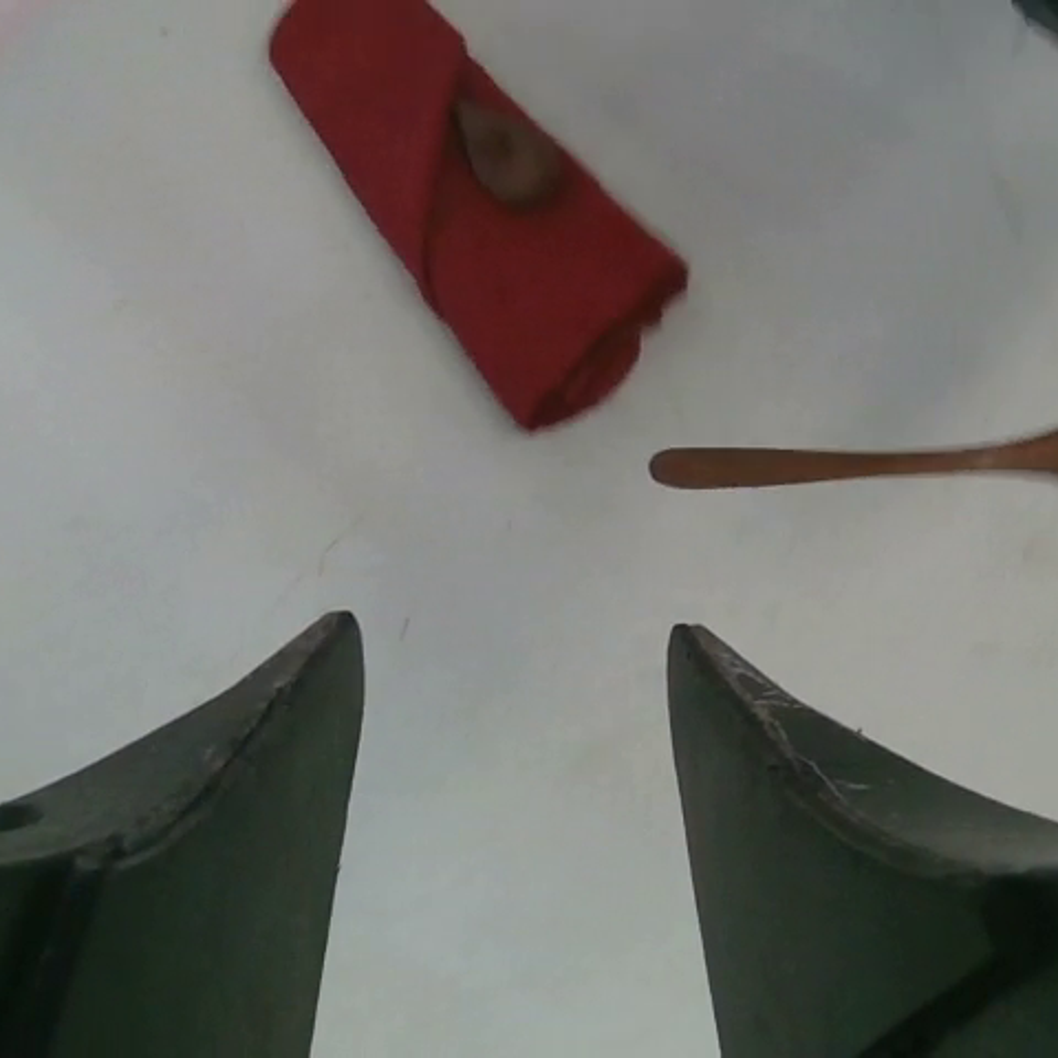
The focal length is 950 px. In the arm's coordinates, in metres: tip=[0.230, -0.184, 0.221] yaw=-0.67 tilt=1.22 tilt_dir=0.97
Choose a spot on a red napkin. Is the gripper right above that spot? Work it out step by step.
Red napkin: pixel (547, 281)
Going straight down, the gripper lands at: (628, 765)
Offset right in the image ~ -0.022 m
Offset up in the image ~ 0.188 m
Image right, in the arm's axes = (cos(yaw), sin(yaw)) = (cos(-0.67), sin(-0.67)) = (0.784, -0.621)
Image up, in the arm's axes = (-sin(yaw), cos(yaw)) = (0.621, 0.784)
Move = offset right * image right + offset up * image up = -0.022 * (0.784, -0.621) + 0.188 * (0.621, 0.784) = (0.100, 0.161) m
Target = tip + move = (0.230, -0.184) + (0.100, 0.161) = (0.330, -0.023) m
Length of the move = sqrt(0.100**2 + 0.161**2) = 0.190 m
Lined up (within 0.02 m)? 0.190 >= 0.02, so no
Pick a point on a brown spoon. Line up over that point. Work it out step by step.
Brown spoon: pixel (514, 159)
Going straight down, the gripper lands at: (628, 765)
Offset right in the image ~ -0.034 m
Offset up in the image ~ 0.246 m
Image right, in the arm's axes = (cos(yaw), sin(yaw)) = (cos(-0.67), sin(-0.67)) = (0.784, -0.621)
Image up, in the arm's axes = (-sin(yaw), cos(yaw)) = (0.621, 0.784)
Move = offset right * image right + offset up * image up = -0.034 * (0.784, -0.621) + 0.246 * (0.621, 0.784) = (0.126, 0.214) m
Target = tip + move = (0.230, -0.184) + (0.126, 0.214) = (0.356, 0.030) m
Length of the move = sqrt(0.126**2 + 0.214**2) = 0.248 m
Lined up already (within 0.02 m)? 0.248 >= 0.02, so no
